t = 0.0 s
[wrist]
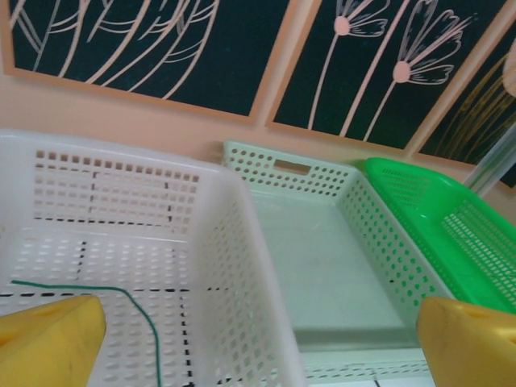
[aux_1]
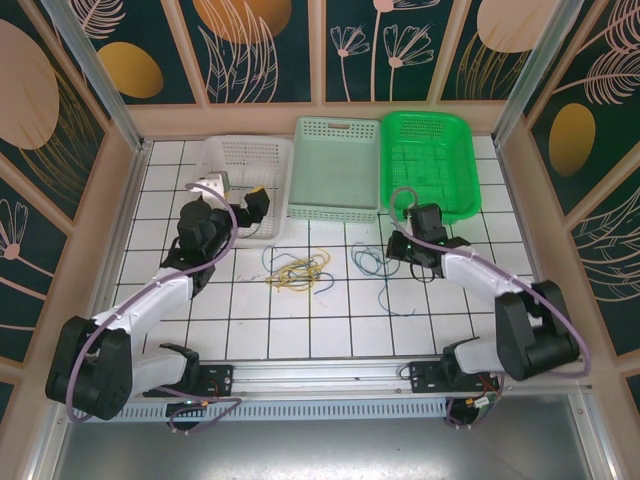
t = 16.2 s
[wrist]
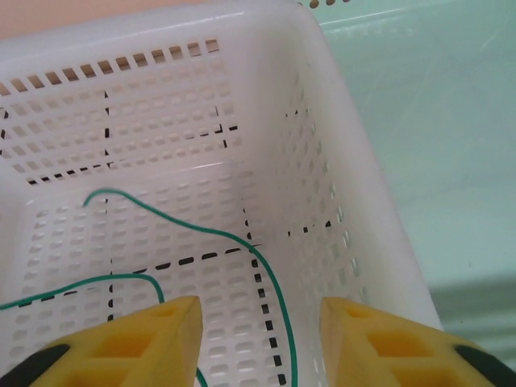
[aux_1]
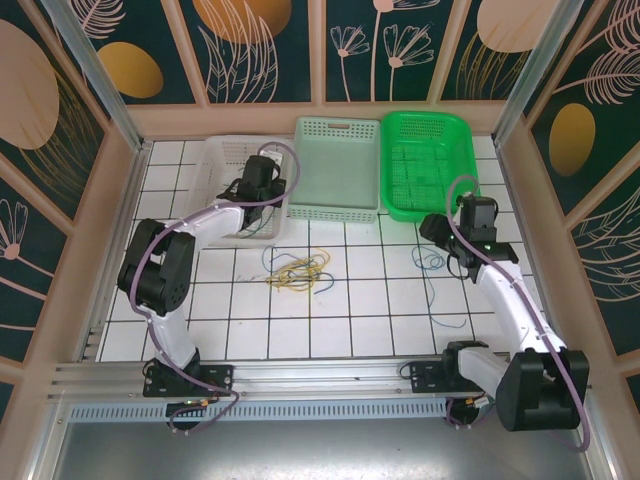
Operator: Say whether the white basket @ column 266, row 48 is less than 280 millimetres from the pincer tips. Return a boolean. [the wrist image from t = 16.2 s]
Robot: true
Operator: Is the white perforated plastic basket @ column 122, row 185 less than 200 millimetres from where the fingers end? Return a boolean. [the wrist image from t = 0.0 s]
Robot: false
